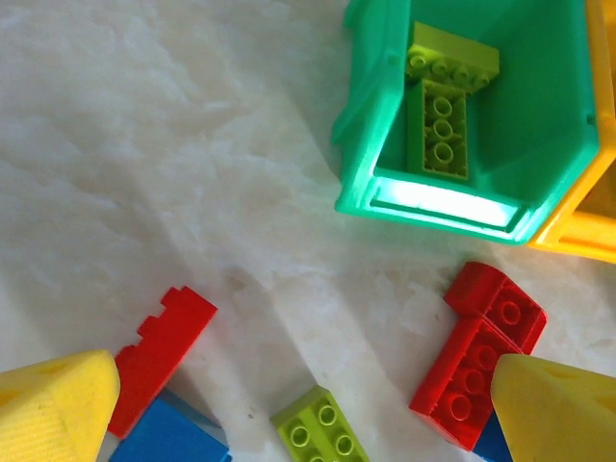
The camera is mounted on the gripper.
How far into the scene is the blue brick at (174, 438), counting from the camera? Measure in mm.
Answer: Depth: 155 millimeters.
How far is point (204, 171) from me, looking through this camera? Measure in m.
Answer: 0.217 meters from the camera.
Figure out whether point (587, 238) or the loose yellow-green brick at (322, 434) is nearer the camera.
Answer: The loose yellow-green brick at (322, 434) is nearer.
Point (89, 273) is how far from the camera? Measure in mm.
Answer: Approximately 189 millimeters.
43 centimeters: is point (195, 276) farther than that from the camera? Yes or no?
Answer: No
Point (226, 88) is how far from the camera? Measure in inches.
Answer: About 9.1 inches.
